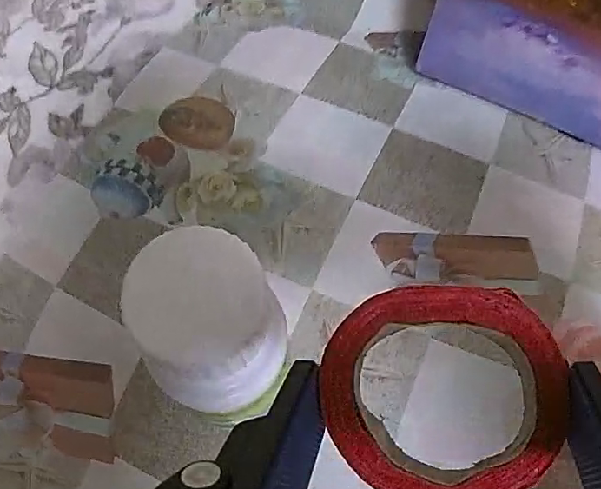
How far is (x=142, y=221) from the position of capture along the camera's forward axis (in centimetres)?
30.5

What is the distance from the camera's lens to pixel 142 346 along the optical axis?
0.165m

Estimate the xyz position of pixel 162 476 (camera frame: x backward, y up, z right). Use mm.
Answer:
(-239, -110, -73)

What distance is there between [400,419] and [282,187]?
0.487 ft

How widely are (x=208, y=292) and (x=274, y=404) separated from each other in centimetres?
7.3

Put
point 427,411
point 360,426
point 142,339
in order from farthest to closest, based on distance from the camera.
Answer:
1. point 427,411
2. point 142,339
3. point 360,426

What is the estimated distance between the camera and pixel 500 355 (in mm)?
262

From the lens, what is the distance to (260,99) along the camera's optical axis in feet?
1.145

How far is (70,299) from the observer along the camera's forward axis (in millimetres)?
282

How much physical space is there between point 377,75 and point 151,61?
167mm

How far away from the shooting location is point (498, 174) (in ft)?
1.042

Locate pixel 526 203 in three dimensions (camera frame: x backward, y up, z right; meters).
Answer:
(-0.307, 0.025, 0.138)

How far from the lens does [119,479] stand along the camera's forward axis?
0.778 feet

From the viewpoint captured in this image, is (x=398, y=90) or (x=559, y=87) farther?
(x=398, y=90)

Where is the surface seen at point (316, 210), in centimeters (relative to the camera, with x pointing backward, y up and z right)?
(-30.7, 1.9, 0.9)

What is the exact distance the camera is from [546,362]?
0.353 ft

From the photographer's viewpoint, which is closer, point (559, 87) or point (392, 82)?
point (559, 87)

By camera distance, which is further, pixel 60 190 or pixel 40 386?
pixel 60 190

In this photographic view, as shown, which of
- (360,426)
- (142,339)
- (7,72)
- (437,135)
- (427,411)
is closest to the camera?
(360,426)

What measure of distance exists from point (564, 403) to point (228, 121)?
0.925ft

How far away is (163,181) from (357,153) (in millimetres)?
121

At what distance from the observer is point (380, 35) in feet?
1.254

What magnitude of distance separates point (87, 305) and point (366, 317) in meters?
0.213
